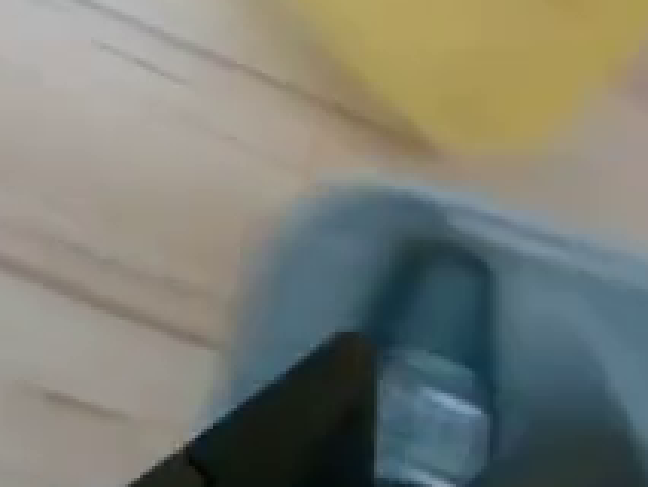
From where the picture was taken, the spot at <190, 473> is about 2.9 in away.
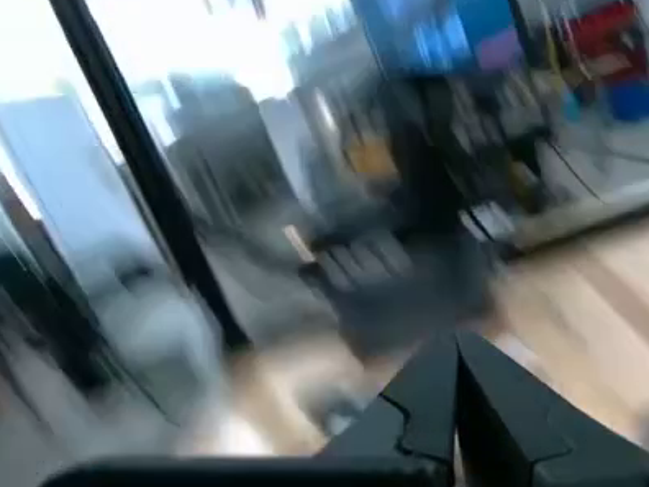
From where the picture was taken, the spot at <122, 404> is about 35.9 in away.
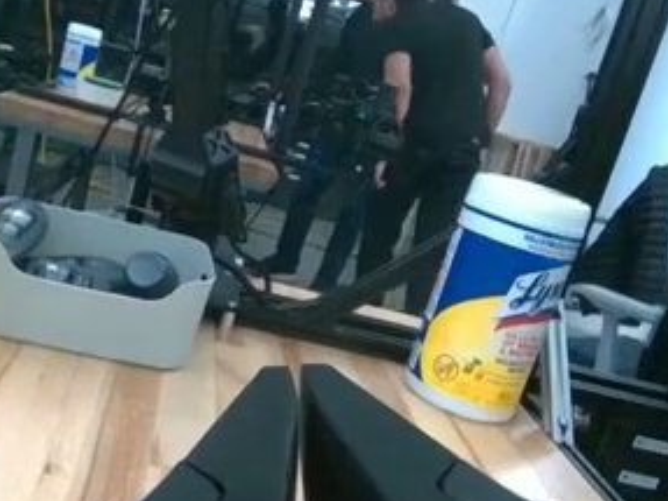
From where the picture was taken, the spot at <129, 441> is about 19.0 in away.
